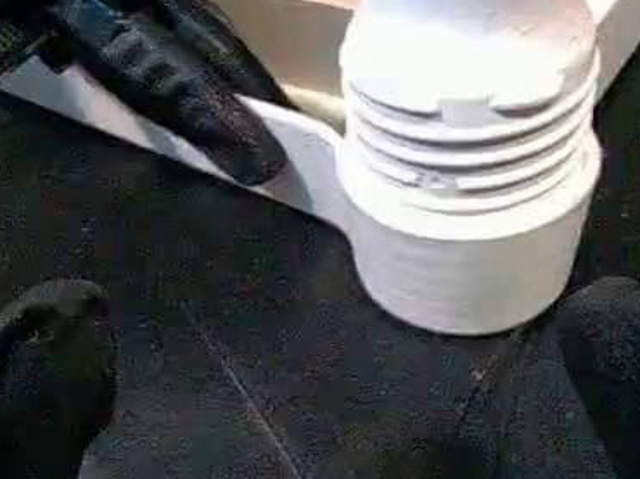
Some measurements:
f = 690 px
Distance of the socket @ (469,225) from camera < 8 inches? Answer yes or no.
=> Yes
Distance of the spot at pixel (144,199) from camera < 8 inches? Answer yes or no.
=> No
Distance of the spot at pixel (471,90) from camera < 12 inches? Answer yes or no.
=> Yes
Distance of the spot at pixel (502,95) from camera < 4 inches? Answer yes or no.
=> No
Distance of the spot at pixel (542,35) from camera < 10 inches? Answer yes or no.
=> Yes
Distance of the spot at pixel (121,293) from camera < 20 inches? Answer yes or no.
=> Yes
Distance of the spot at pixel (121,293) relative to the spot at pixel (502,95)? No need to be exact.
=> Roughly 6 inches in a straight line.
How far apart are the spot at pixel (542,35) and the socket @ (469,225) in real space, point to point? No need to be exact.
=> Best guess: 2 inches.
